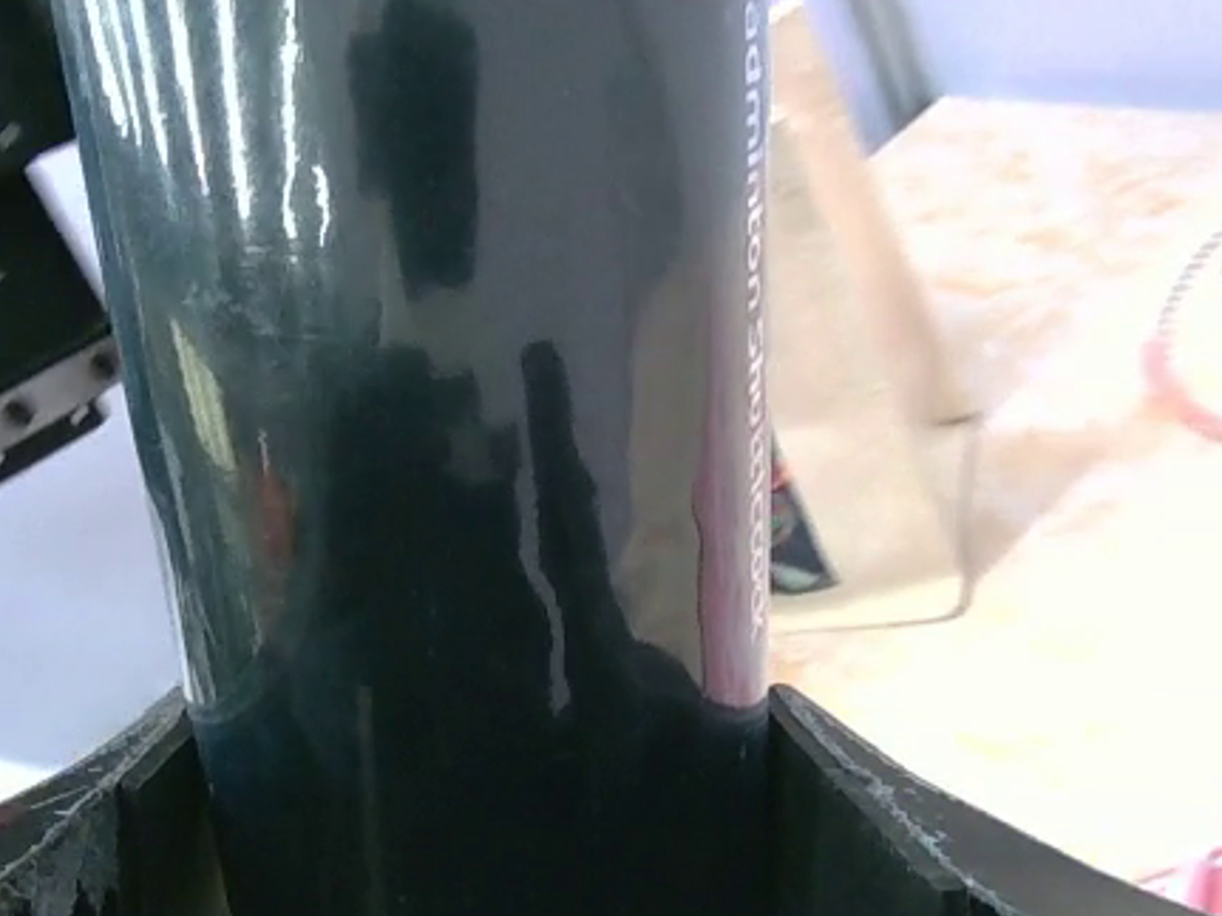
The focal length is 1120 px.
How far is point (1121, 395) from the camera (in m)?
0.561
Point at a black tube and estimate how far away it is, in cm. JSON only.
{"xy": [421, 126], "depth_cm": 8.1}
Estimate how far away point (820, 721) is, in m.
0.128
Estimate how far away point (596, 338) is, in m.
0.090
